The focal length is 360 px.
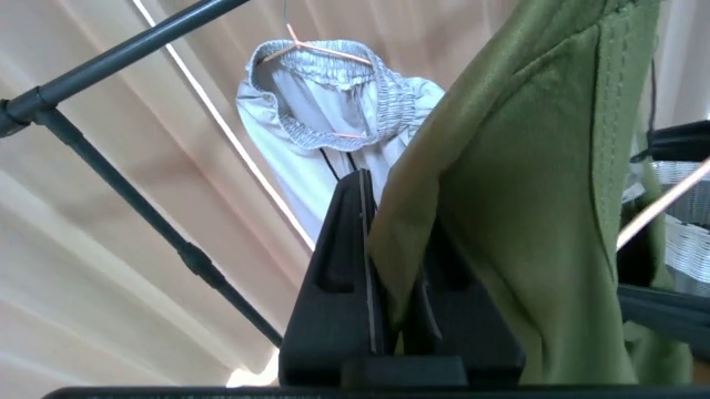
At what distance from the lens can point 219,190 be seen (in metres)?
0.895

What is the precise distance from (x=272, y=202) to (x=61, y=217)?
44.4 centimetres

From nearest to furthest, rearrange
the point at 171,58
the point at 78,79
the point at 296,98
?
the point at 78,79 < the point at 296,98 < the point at 171,58

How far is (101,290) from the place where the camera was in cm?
89.9

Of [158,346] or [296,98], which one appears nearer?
[296,98]

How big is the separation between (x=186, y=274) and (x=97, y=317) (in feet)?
0.815

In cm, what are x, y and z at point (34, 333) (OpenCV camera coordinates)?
(-77.4, 32.5, 89.2)

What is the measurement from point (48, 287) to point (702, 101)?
6.443 feet

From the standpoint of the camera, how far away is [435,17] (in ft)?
2.598

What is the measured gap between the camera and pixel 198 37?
663 millimetres

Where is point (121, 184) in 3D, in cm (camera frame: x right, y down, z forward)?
(-29.8, -2.3, 47.5)

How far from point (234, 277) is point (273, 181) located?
0.345 meters

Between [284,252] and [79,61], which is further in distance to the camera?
[284,252]

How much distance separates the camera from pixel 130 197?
48.7 cm

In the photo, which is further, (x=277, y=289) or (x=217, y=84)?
(x=277, y=289)

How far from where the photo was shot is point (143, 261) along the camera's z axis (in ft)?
2.944

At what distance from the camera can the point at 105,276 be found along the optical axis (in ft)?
2.895

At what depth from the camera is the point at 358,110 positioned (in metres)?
0.475

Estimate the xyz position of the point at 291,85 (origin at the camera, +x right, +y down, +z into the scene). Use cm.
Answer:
(-8.3, -16.8, 52.5)

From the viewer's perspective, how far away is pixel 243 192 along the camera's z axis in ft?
2.935

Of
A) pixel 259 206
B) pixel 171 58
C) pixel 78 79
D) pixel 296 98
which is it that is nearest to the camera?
pixel 78 79

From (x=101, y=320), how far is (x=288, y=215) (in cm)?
56.4

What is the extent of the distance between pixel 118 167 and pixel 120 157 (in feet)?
0.076
